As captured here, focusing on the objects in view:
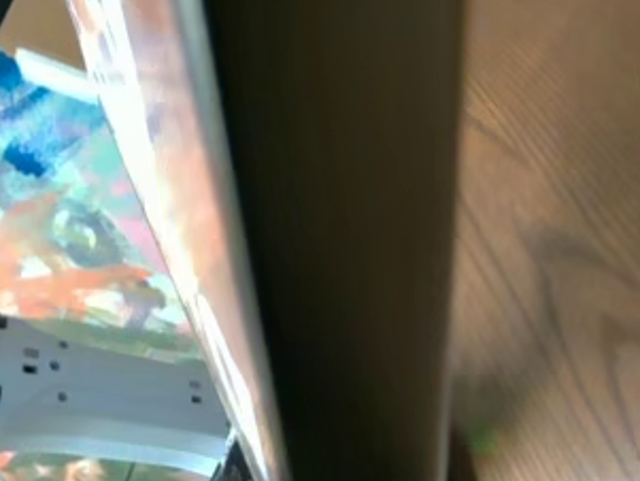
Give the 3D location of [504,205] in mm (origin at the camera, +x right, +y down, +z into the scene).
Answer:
(152, -30, 577)

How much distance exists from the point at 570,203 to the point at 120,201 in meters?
0.72

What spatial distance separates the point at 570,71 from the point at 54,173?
730 millimetres

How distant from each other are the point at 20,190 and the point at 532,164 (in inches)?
29.26

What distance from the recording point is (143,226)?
1087 mm

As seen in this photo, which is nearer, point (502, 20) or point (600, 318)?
point (600, 318)

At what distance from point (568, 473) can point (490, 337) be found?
0.387ft

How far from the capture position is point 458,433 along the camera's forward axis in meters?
0.56

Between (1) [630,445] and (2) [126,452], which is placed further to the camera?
(1) [630,445]

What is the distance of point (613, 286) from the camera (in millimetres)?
482

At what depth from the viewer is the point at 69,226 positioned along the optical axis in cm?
104.5

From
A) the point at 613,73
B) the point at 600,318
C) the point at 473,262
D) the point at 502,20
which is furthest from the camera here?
the point at 502,20

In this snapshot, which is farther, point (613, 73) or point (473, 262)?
point (473, 262)

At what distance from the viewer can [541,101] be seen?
57.6 cm

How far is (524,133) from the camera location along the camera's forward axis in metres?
0.58

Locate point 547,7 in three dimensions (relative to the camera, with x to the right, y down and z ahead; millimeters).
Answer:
(196, -202, 595)

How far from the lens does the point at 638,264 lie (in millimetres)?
470

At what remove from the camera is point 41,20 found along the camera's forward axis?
83.4 cm

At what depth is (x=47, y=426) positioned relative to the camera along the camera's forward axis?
1.208ft

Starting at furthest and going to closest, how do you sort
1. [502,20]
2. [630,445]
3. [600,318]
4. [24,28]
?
[24,28] > [502,20] > [600,318] > [630,445]

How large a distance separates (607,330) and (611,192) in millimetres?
99

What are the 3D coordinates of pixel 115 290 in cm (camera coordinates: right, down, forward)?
(-34.3, 8.3, 114.6)

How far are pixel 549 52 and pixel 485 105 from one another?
0.07 m
